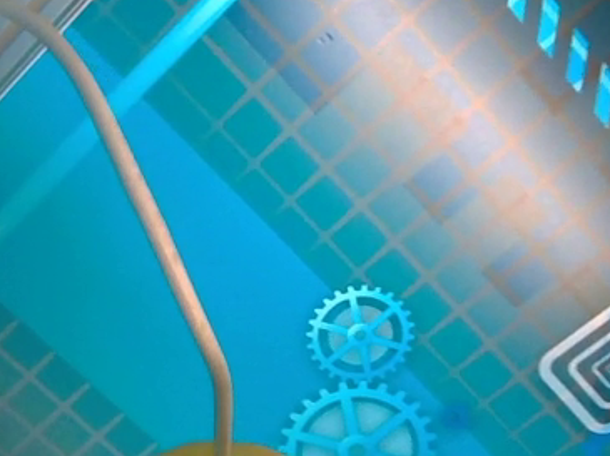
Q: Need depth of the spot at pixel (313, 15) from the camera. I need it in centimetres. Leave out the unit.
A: 44.0
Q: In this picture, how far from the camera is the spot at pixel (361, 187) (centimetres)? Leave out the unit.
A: 47.6
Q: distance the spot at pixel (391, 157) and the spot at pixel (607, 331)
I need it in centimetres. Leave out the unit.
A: 21.5
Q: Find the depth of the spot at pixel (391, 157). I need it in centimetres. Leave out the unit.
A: 47.1
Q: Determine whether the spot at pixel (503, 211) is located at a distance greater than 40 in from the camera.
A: No
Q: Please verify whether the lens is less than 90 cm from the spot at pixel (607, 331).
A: Yes
